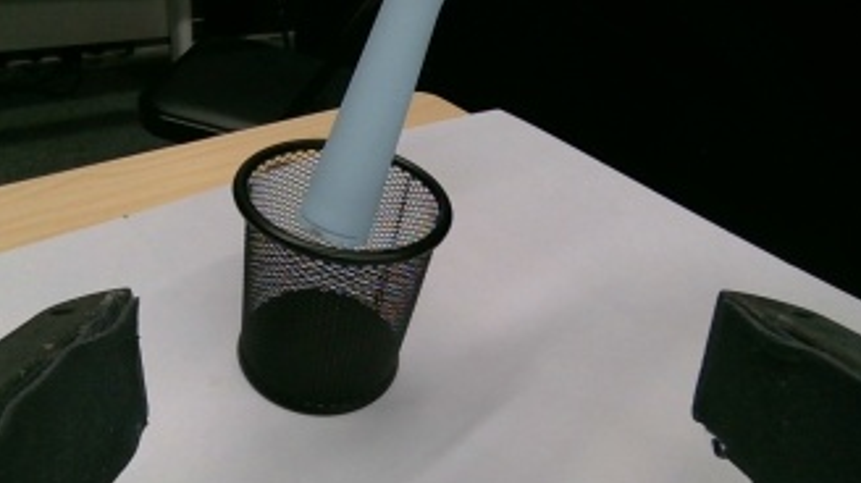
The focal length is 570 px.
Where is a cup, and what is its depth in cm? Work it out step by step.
Pixel: (332, 295)
Edges: (245, 276), (423, 276)
Size in pixels = 423 - 245 = 178 px
True size ≈ 7.5 cm
Distance from the camera = focal length · true size / size in pixels = 570 · 7.5 / 178 = 24.0 cm
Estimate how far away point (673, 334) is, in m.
0.364
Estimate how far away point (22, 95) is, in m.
1.718
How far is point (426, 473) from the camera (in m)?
0.259
